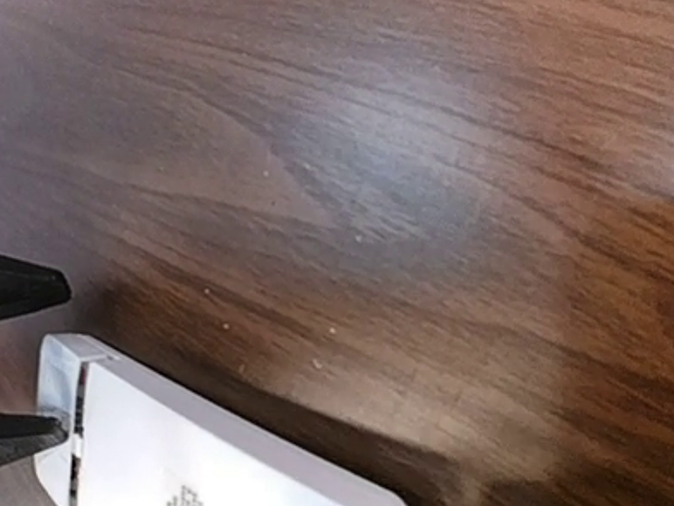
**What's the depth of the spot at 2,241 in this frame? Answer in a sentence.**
In camera coordinates, the spot at 2,241 has a depth of 9.3 in.

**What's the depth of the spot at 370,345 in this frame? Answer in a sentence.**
In camera coordinates, the spot at 370,345 has a depth of 4.7 in.

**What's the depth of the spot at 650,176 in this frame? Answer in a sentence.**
In camera coordinates, the spot at 650,176 has a depth of 3.5 in.

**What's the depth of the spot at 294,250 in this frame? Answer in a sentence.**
In camera coordinates, the spot at 294,250 has a depth of 5.2 in.

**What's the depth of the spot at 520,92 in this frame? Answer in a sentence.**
In camera coordinates, the spot at 520,92 has a depth of 4.1 in.

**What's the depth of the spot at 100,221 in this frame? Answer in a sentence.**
In camera coordinates, the spot at 100,221 has a depth of 7.2 in.

